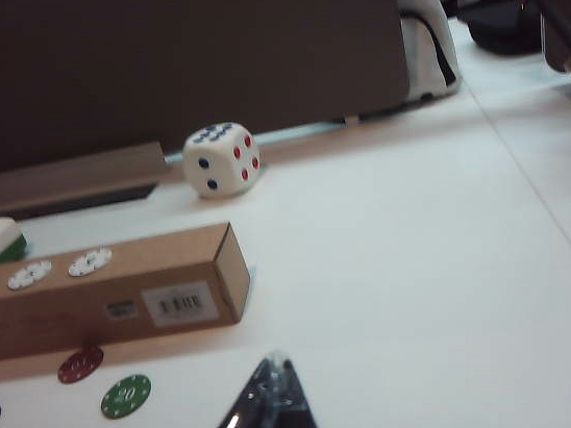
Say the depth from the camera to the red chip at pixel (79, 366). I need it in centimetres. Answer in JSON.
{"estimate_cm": 41.8}
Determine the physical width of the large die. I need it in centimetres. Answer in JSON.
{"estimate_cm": 10.6}
